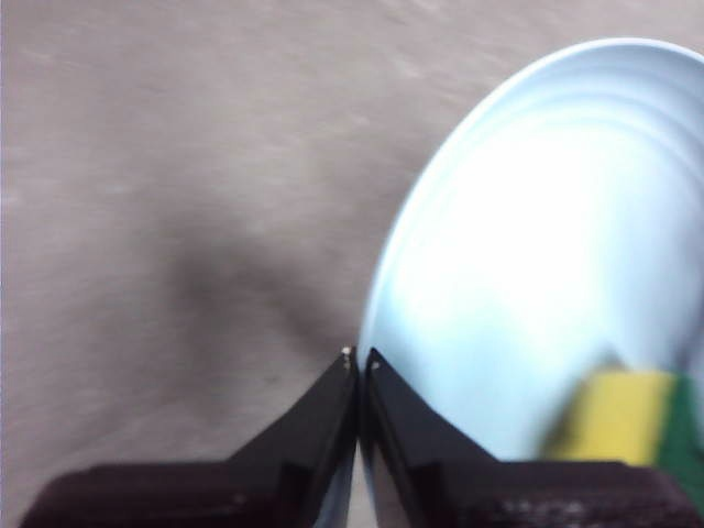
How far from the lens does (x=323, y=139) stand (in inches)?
15.32

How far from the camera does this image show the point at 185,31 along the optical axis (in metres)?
0.414

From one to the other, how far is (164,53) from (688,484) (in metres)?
0.430

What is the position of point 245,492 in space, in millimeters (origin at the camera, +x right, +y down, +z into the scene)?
(-12, 24, 53)

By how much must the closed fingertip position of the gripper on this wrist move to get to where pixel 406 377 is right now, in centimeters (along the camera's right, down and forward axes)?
(1.4, 0.6, 1.4)

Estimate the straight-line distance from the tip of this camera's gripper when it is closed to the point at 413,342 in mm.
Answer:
22

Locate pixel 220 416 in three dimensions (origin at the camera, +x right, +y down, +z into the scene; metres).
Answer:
(-0.081, 0.087, 0.288)

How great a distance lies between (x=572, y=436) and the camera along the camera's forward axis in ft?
0.561

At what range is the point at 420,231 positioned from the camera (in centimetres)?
14.6

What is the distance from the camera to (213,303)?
317 mm

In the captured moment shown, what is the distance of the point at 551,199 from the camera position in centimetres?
16.5

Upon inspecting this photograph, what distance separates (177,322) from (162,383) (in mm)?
37

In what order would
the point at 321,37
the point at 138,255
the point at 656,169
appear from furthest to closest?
the point at 321,37 > the point at 138,255 > the point at 656,169

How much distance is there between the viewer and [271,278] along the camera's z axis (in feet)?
1.081

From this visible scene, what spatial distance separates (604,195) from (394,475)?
13.3cm

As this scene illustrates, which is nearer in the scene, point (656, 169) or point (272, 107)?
point (656, 169)

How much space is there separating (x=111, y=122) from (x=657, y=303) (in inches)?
14.25

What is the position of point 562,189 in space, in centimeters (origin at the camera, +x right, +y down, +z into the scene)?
(6.7, -2.5, 16.6)

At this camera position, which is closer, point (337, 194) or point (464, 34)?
point (337, 194)

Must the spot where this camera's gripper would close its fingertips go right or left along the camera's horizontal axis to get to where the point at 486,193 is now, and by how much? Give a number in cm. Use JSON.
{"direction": "right", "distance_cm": 3.9}

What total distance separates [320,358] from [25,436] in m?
0.165

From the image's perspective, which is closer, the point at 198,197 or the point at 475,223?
the point at 475,223

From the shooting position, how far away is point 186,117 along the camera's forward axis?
1.241ft

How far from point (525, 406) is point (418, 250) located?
2.71 inches

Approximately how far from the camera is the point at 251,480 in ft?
0.180

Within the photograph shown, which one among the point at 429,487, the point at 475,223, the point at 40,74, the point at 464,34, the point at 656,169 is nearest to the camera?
the point at 429,487

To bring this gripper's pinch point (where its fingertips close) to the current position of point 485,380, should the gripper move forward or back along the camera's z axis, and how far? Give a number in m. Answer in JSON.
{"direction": "forward", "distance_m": 0.030}
